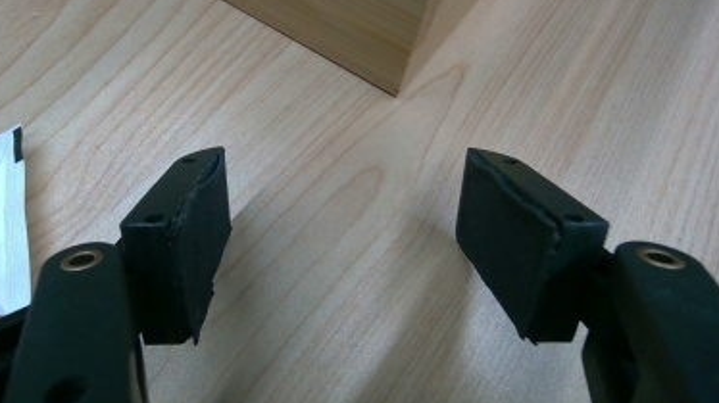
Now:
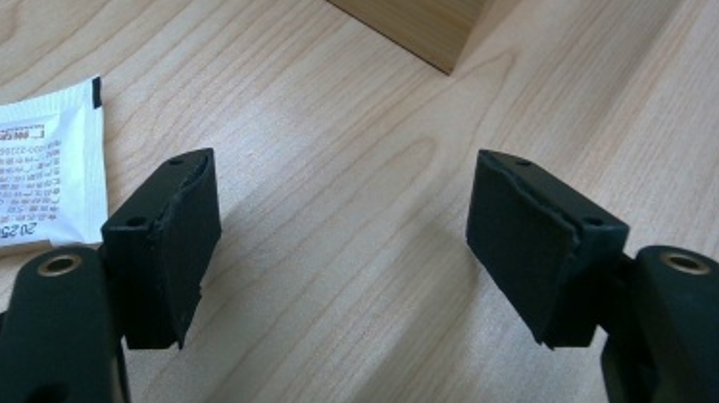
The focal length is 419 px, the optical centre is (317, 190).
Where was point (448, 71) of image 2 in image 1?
[394, 93]
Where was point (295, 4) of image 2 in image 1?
[233, 31]
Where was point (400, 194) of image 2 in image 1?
[347, 230]
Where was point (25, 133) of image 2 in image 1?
out of view
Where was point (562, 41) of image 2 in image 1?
[511, 52]
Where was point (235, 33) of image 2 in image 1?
[170, 66]
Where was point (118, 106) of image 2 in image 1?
[45, 156]
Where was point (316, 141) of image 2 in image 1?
[257, 178]
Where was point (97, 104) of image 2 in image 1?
[18, 157]
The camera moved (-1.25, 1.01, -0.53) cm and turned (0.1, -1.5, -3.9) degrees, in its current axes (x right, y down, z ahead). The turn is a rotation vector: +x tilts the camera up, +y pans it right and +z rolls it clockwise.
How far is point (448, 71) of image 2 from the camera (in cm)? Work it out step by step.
Match in image 1: (394, 93)
Lens distortion: small
Corrected for the turn = (394, 93) rotated by (-0.1, 1.5, 3.9) degrees = (412, 99)
Disparity in x = 412 − 448 = -36 px
Pixels from centre = 412 − 317 = 95 px
Depth = (focal length × move right − pixels from centre × move ahead) ÷ disparity = (419 × (-1.25) − 95 × (-0.53)) ÷ (-36) = (-523.75 − (-50.35)) ÷ (-36) = -473.4 ÷ (-36) = 13.1 cm
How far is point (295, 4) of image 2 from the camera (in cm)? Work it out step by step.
Match in image 1: (233, 31)
Lens distortion: small
Corrected for the turn = (233, 31) rotated by (-0.1, 1.5, 3.9) degrees = (255, 28)
Disparity in x = 255 − 295 = -40 px
Pixels from centre = 255 − 317 = -62 px
Depth = (focal length × move right − pixels from centre × move ahead) ÷ disparity = (419 × (-1.25) − (-62) × (-0.53)) ÷ (-40) = (-523.75 − 32.86) ÷ (-40) = -556.61 ÷ (-40) = 13.9 cm
